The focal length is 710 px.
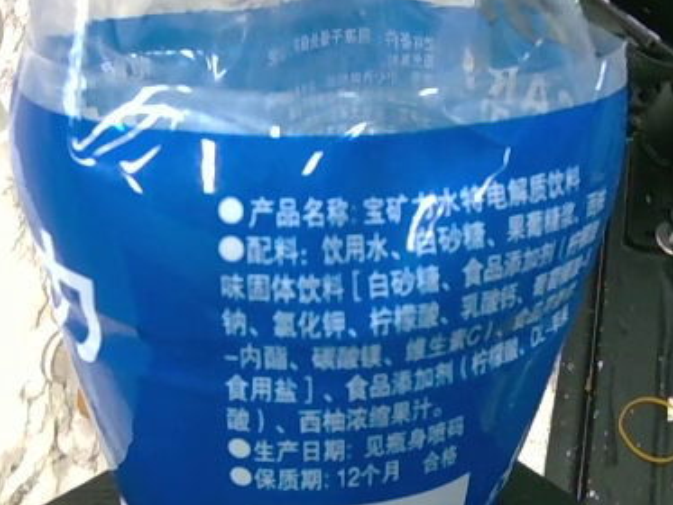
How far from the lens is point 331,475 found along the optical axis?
0.063 m

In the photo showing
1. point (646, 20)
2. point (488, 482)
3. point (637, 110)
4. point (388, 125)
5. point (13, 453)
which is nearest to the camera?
point (388, 125)

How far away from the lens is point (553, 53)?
0.214 feet

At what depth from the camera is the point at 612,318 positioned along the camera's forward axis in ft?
1.570

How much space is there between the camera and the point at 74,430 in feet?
1.437

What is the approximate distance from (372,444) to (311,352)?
0.039ft

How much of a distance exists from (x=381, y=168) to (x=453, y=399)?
2.3 cm

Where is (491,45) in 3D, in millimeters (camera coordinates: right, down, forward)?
(14, -18, 63)

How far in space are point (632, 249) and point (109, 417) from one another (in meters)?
0.499

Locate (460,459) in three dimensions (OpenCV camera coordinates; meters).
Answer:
(0.012, 0.021, 0.068)

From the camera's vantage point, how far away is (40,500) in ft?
1.362

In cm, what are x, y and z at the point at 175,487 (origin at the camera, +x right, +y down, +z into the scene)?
(-1.6, 2.3, 6.7)

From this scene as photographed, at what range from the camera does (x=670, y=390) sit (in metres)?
0.450

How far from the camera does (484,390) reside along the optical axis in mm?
65

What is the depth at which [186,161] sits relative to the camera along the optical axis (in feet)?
0.176

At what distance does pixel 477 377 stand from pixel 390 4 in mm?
34

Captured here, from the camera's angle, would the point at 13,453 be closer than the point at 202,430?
No

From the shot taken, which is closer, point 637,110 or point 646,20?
point 646,20

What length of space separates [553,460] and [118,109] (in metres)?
0.427

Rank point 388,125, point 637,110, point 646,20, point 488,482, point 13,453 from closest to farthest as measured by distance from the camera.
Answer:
point 388,125 < point 488,482 < point 646,20 < point 13,453 < point 637,110

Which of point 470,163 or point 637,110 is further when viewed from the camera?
point 637,110

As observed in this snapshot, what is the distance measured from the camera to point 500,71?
6.2 centimetres

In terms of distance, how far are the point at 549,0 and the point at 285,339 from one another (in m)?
0.042
